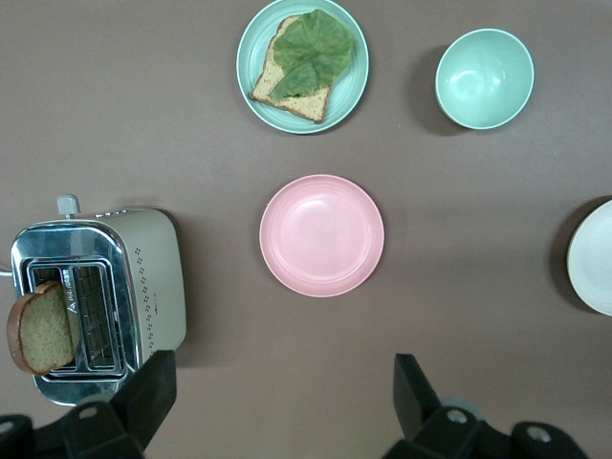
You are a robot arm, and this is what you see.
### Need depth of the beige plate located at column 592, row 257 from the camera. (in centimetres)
around 57.5 centimetres

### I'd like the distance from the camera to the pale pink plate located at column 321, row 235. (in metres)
around 0.616 metres

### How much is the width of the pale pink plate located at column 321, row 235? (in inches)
around 8.0 inches

